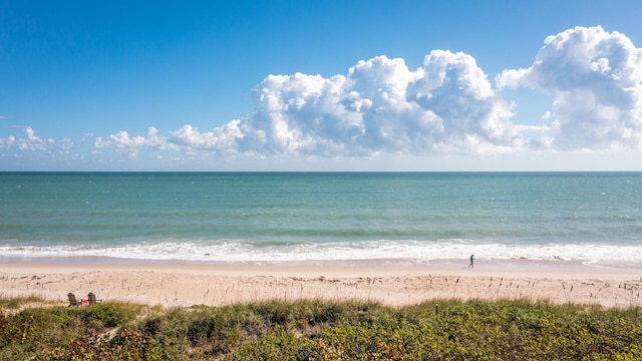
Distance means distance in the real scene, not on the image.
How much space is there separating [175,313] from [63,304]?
588 cm

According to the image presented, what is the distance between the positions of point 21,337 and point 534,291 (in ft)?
62.8

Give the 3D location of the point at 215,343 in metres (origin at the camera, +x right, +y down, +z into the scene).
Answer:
(-2.58, 3.97, 8.91)

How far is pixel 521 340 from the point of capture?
7.50m

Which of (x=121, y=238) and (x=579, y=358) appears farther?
(x=121, y=238)

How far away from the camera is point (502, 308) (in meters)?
10.1

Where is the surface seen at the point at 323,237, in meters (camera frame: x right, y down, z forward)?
(0.21, 4.84, 31.30)

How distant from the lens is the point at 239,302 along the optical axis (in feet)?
39.5

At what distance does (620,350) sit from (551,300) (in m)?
9.08

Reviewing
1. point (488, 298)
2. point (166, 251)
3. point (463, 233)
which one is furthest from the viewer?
point (463, 233)

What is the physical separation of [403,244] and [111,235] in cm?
2460

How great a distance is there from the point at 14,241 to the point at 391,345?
3453cm

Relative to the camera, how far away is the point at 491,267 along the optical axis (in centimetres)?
2283

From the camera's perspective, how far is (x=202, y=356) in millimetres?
8156

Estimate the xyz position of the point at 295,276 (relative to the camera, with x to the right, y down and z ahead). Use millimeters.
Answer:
(-1412, 5288, 20219)

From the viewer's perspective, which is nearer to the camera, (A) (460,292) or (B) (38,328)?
(B) (38,328)

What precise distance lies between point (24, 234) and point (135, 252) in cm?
1396

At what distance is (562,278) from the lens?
65.4ft

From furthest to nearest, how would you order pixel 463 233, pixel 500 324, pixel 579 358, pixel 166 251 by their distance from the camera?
pixel 463 233, pixel 166 251, pixel 500 324, pixel 579 358

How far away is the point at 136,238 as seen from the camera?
3069 cm

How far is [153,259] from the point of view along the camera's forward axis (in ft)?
80.4

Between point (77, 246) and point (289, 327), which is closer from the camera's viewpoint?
point (289, 327)

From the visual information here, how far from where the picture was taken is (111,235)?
31.5m
